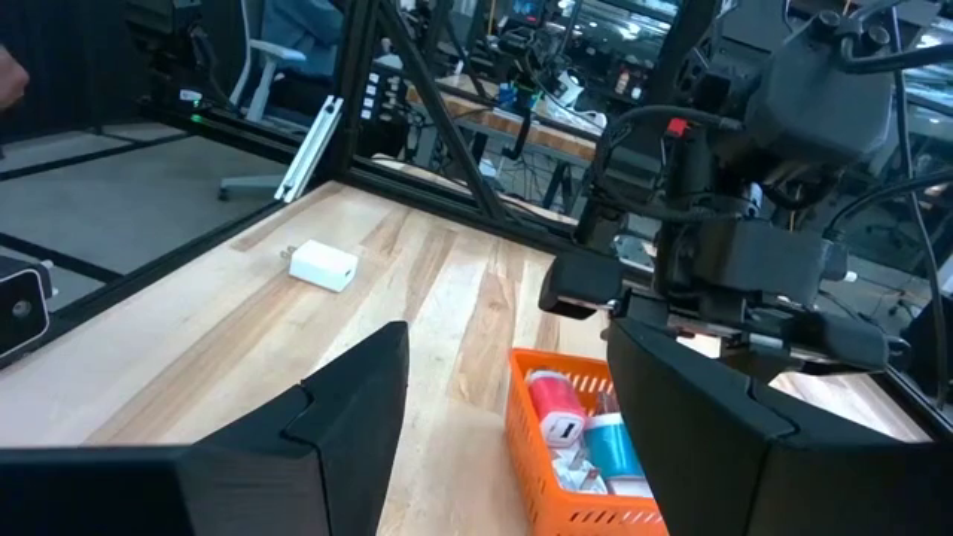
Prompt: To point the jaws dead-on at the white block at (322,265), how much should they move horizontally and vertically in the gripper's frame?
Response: 139 mm to the left / 91 mm down.

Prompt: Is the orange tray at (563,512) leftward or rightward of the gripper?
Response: Right.

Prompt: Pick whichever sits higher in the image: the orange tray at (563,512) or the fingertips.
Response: The fingertips.

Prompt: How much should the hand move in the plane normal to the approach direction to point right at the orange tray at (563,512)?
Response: 34 mm to the right / 145 mm down.

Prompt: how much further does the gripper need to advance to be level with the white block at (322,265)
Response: 288 mm.

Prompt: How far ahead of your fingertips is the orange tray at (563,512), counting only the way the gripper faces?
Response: 86 mm.

